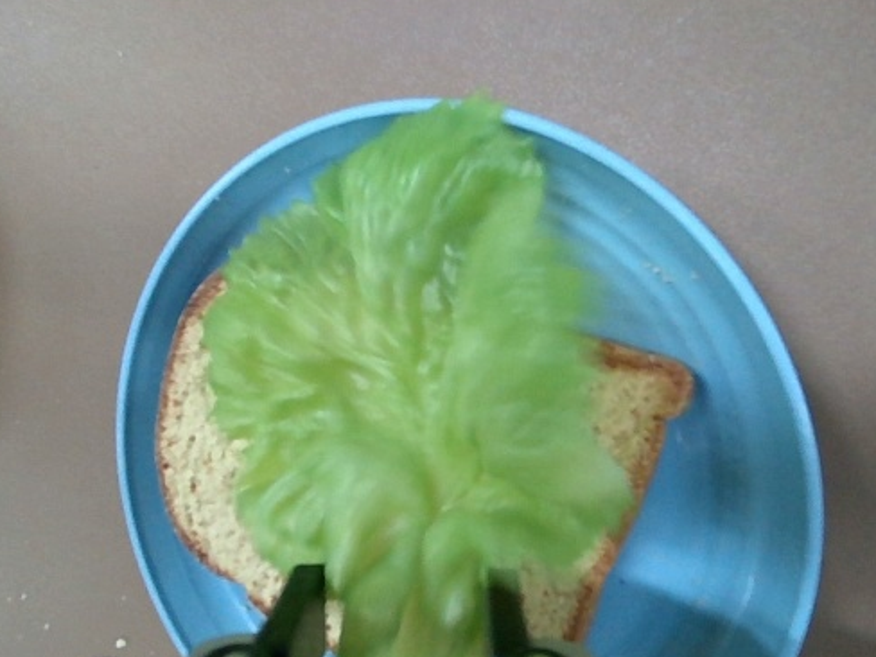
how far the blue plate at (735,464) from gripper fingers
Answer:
Approximately 8.5 cm.
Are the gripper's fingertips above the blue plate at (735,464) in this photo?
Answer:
No.
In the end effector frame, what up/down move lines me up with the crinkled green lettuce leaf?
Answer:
Approximately 5.2 cm up.
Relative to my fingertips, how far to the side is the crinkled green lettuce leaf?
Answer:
Probably 0.2 cm to the right.
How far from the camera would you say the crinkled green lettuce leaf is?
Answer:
Close to 15.6 cm.
